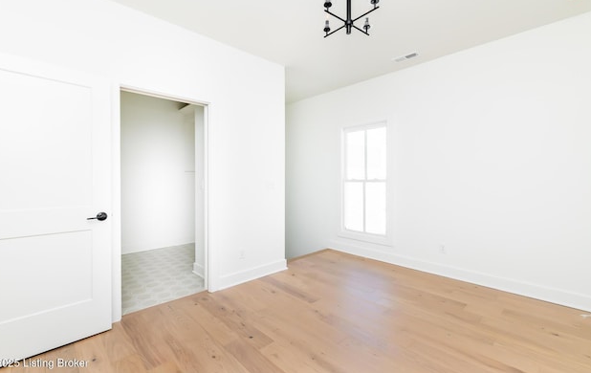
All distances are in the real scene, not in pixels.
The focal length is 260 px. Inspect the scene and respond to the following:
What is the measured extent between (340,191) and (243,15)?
10.1 ft

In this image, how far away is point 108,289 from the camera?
225 centimetres

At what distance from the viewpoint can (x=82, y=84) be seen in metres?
2.13

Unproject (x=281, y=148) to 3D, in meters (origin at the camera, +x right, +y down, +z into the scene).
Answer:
(-0.20, -0.54, 3.80)

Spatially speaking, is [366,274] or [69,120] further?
[366,274]

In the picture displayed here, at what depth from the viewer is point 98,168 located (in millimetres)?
2214

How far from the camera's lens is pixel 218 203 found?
311 cm

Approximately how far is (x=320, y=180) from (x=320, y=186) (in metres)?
0.11

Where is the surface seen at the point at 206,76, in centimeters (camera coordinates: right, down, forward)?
(-102, -124, 300)

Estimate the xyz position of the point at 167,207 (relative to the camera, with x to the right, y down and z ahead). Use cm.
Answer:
(-247, 40, 509)

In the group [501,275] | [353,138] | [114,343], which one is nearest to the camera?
[114,343]

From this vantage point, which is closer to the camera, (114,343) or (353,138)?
(114,343)

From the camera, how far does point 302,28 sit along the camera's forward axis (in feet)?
9.26

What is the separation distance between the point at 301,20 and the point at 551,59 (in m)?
2.64

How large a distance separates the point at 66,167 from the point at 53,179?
121mm

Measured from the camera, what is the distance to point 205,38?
2.98m

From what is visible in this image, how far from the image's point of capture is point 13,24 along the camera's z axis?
1919 millimetres

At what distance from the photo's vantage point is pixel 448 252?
11.6ft

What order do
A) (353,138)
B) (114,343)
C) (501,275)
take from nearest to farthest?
(114,343) < (501,275) < (353,138)

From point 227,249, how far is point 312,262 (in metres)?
1.50

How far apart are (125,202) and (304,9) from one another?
4.18 meters

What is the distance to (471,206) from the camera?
3.35 m

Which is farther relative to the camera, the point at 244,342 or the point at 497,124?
the point at 497,124
